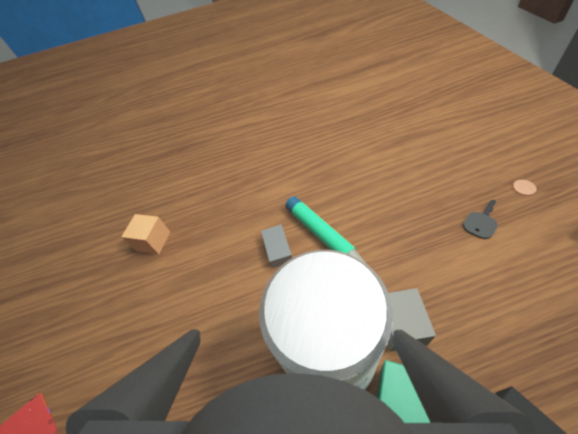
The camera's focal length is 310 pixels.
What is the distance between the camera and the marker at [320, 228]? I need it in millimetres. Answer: 315 millimetres
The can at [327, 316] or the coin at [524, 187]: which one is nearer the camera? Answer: The can
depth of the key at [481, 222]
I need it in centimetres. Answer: 31 centimetres
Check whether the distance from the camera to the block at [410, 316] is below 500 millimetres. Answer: Yes
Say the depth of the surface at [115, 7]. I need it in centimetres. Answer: 168 centimetres
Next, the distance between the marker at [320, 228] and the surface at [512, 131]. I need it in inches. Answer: 11 inches
